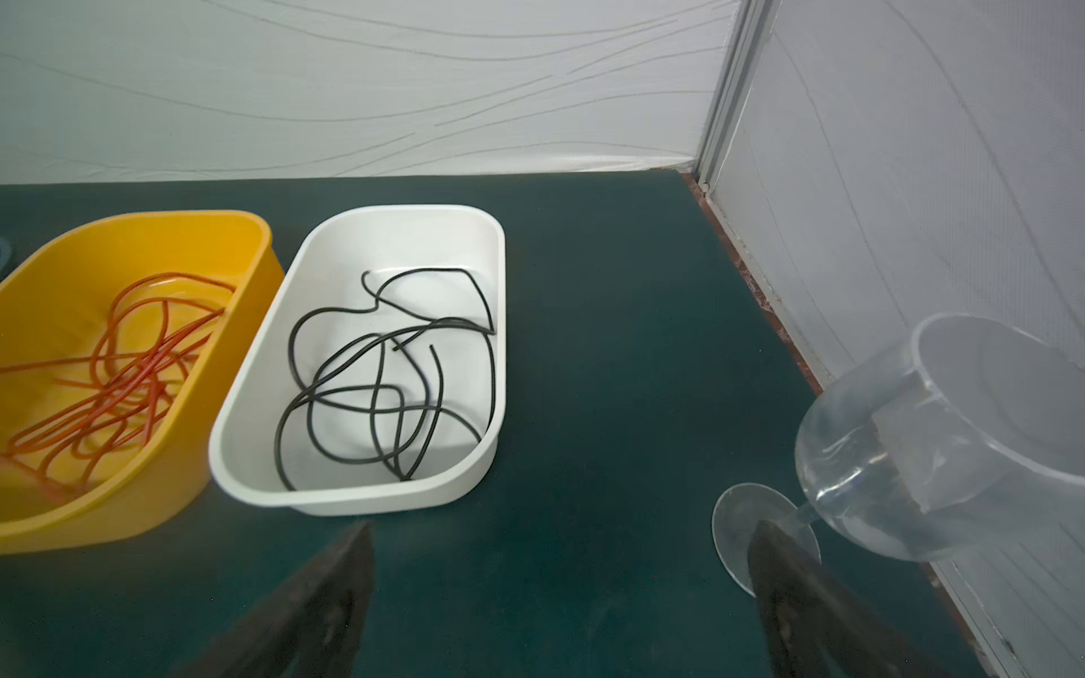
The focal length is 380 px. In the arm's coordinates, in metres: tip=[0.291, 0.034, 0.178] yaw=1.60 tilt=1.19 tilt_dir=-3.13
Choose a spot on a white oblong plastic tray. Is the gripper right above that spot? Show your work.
White oblong plastic tray: pixel (390, 238)
Going straight down, the gripper lands at: (545, 623)
Gap right in the picture ≈ -0.152 m
Gap up in the picture ≈ 0.273 m
Picture right, in the arm's axes = (cos(yaw), sin(yaw)) = (cos(1.60), sin(1.60)) = (-0.029, 1.000)
Picture up, in the arm's axes = (-sin(yaw), cos(yaw)) = (-1.000, -0.029)
Move = gap right × picture right + gap up × picture up = -0.152 × (-0.029, 1.000) + 0.273 × (-1.000, -0.029) = (-0.269, -0.160) m
New position = tip + move = (0.291, 0.034) + (-0.269, -0.160) = (0.022, -0.126) m
Distance to move = √((-0.269)² + (-0.160)²) = 0.313 m
Lined up (within 0.02 m)? 0.313 ≥ 0.02, so no
